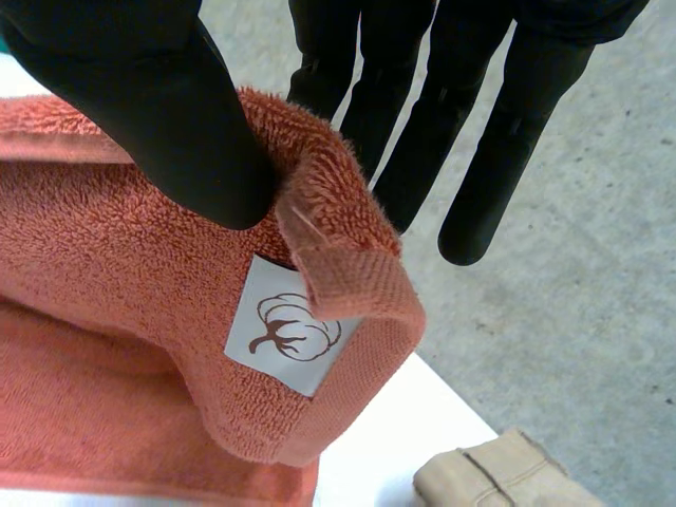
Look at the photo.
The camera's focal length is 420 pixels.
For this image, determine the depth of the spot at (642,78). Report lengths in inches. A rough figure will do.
20in

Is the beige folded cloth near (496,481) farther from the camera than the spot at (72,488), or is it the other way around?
the beige folded cloth near (496,481)

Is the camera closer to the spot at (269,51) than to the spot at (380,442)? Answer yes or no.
no

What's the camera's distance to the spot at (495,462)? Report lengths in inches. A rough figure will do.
12in

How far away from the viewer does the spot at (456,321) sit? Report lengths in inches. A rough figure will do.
25in

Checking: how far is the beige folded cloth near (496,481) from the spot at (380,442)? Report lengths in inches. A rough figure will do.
7in

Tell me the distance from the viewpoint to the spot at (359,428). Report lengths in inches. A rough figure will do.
17in

